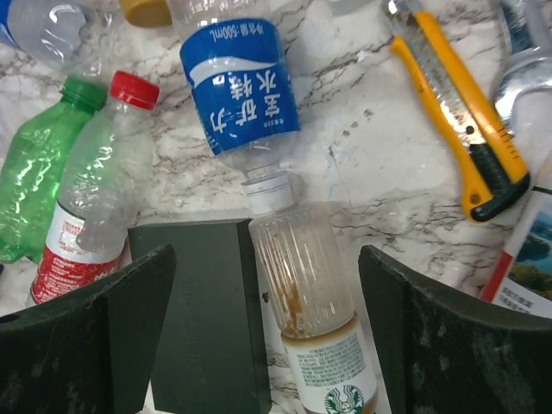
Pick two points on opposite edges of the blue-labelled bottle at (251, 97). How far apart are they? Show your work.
Physical size ~ 5.9 cm
Opposite edges: (198, 111), (291, 88)
Size in pixels = sqrt((291 - 198)**2 + (111 - 88)**2) = 96 px
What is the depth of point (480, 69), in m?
0.200
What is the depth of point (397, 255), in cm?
23.0
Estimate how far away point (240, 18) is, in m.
0.187
